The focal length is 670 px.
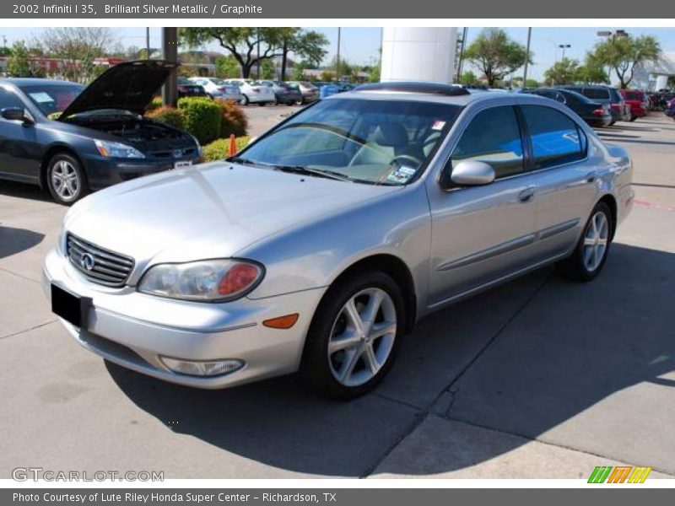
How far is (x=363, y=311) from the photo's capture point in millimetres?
3555

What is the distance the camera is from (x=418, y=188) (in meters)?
3.79

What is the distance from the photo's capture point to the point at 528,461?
3.05 m

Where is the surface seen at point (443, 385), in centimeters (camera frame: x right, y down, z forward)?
(60, 75, 377)

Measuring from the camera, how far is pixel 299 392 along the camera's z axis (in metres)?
3.65

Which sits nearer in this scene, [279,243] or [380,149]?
[279,243]

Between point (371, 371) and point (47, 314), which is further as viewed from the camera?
point (47, 314)

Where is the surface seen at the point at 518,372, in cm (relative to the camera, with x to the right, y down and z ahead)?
(108, 71, 397)

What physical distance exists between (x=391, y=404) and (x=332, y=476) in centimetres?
71

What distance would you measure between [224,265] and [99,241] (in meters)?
0.77

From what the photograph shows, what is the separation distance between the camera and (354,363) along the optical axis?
3523 mm

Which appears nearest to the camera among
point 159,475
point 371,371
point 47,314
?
point 159,475

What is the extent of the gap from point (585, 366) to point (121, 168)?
17.6 ft

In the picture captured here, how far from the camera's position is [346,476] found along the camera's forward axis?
2.92 m

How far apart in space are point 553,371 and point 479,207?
1087 millimetres

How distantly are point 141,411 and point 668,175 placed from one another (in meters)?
12.6

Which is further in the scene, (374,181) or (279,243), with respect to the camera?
(374,181)

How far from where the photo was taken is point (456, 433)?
3271 mm

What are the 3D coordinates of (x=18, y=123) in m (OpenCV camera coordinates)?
(-3.77, -1.53, 7.89)

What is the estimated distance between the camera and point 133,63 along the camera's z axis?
777cm

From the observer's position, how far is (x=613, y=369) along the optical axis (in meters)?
4.04

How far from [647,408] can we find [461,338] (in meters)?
1.23

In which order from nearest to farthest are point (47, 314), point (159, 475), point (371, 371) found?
point (159, 475) < point (371, 371) < point (47, 314)
